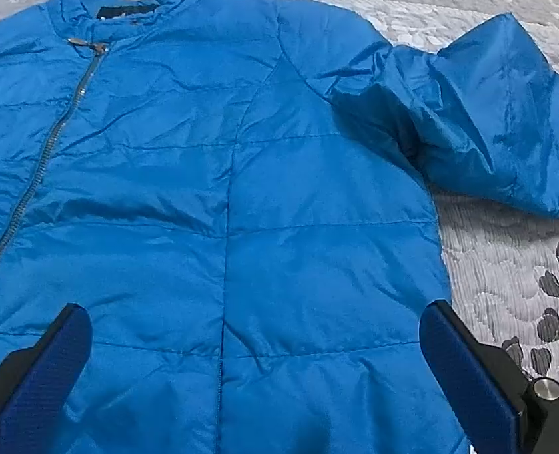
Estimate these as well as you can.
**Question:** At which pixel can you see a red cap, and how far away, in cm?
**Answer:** can't see any red cap

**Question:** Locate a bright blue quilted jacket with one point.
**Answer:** (149, 214)

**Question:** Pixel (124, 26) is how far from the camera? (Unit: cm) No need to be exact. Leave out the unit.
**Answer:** 31

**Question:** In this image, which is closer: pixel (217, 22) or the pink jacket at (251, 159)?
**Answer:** pink jacket not visible

